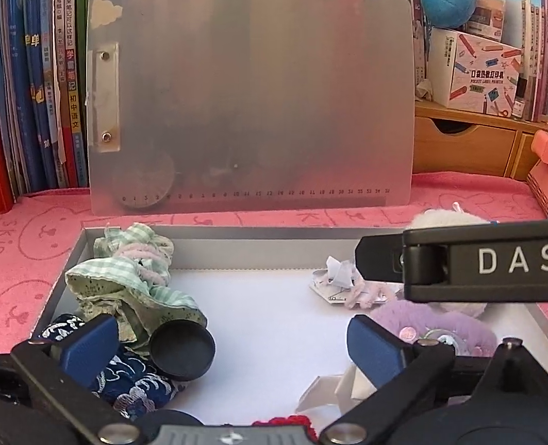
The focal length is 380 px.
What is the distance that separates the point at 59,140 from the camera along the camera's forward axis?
0.316 metres

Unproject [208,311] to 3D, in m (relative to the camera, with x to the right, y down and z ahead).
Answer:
(-0.040, 0.054, 0.229)

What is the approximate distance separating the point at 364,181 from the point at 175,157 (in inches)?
7.11

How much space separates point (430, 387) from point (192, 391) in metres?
0.137

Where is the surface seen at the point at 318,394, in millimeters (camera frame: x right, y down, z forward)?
(23, 83, 173)

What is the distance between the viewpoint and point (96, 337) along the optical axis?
0.114 meters

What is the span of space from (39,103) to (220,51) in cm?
17.2

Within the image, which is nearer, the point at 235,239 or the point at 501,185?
the point at 235,239

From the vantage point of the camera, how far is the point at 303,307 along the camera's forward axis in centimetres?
24.0

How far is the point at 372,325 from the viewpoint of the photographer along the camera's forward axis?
131 mm

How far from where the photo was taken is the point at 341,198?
36.7cm

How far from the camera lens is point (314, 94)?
0.346m

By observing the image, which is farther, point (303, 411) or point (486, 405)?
point (303, 411)

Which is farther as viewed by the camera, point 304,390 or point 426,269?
point 304,390

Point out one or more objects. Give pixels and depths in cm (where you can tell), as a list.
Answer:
- dark blue patterned cloth (131, 382): 14.9 cm
- black round cap (182, 351): 17.8 cm
- folded white paper (330, 391)
- green checked cloth (131, 286): 16.6 cm

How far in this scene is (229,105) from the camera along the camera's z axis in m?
0.332

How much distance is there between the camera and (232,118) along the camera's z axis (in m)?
0.335

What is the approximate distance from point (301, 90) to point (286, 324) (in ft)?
0.714
